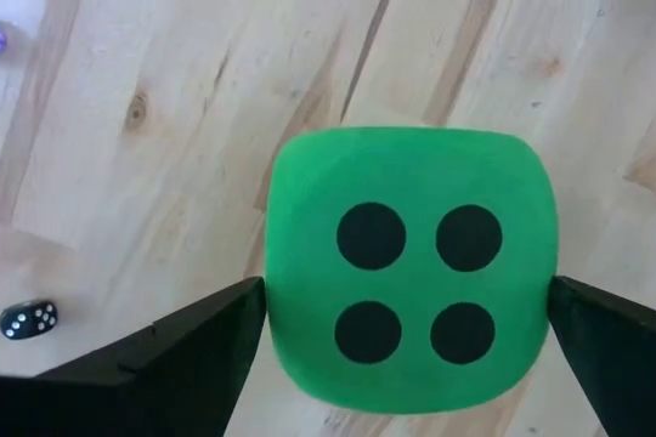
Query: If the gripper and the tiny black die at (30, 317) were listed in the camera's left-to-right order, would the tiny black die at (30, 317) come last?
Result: No.
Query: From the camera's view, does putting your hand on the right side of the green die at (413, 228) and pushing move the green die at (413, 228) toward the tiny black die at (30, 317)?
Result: Yes.
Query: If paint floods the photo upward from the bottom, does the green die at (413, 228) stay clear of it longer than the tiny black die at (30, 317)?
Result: Yes.
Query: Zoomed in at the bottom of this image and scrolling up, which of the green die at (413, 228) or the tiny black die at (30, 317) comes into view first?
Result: The tiny black die.
